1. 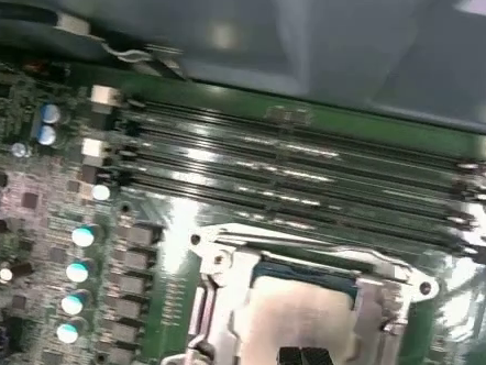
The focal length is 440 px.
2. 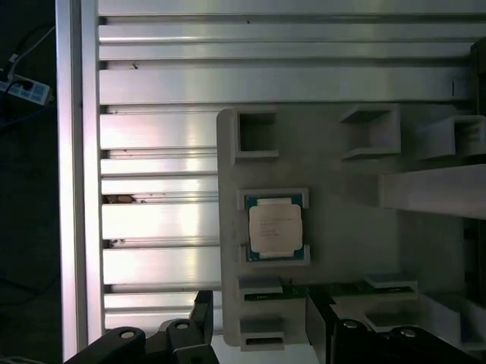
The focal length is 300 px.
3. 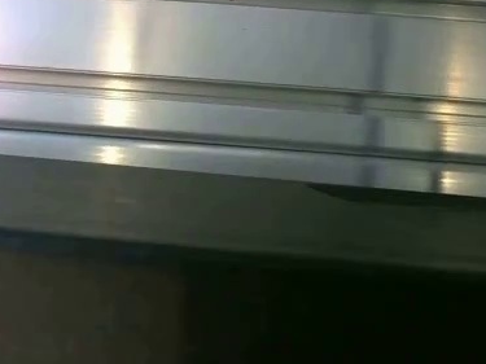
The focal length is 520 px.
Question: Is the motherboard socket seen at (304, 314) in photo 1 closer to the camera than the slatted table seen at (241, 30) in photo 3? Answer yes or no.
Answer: Yes

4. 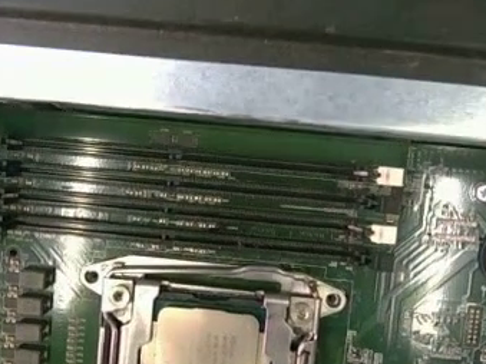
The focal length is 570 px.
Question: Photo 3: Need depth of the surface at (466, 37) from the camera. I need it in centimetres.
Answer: 20.7

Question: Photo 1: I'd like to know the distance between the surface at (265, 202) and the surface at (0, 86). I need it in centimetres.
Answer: 12.6

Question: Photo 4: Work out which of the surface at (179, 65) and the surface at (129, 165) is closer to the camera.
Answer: surface at (179, 65)

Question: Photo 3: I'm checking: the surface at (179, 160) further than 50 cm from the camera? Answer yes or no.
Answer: No

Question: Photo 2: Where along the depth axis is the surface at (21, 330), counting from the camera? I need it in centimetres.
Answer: 107.0

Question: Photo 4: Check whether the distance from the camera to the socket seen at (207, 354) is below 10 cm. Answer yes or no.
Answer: No

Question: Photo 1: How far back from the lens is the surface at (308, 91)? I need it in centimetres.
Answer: 16.1

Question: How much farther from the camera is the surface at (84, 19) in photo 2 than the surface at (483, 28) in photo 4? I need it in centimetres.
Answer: 19.4

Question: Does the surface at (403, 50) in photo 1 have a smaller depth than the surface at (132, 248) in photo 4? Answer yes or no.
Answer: Yes

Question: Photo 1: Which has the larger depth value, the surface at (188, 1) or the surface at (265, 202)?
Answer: surface at (265, 202)

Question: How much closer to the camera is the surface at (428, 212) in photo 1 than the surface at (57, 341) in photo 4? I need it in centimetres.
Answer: 5.8

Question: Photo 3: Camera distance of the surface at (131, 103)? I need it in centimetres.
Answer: 21.4

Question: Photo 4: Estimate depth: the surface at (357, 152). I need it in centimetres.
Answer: 22.0

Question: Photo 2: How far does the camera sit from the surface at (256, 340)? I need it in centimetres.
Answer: 24.2

